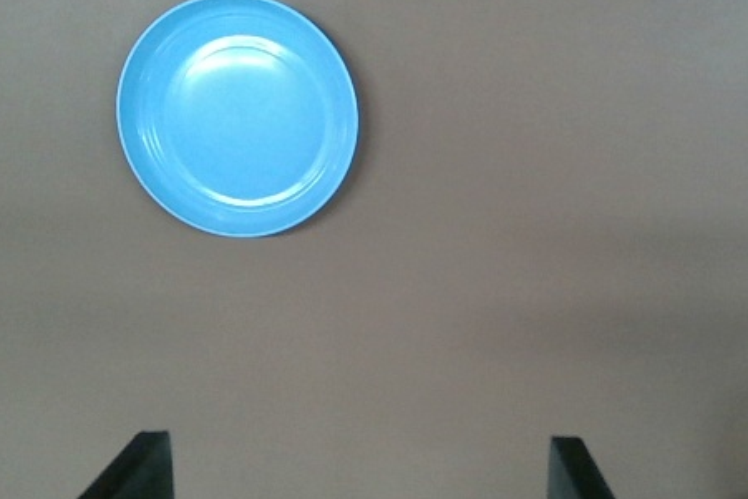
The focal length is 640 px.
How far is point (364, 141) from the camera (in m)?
0.552
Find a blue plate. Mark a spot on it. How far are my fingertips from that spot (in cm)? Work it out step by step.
Where the fingertips would meet: pixel (366, 451), depth ≈ 16.4 cm
Blue plate: pixel (236, 98), depth ≈ 54.1 cm
Ahead = object depth - fingertip depth = 54.1 - 16.4 = 37.7 cm
Right of the fingertips ≈ -13.5 cm
Down from the fingertips ≈ -16.1 cm
Total distance = sqrt(ahead^2 + right^2 + down^2) = sqrt(37.7^2 + (-13.5)^2 + (-16.1)^2) = 43.2 cm
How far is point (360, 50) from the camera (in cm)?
53.6
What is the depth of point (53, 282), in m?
0.582
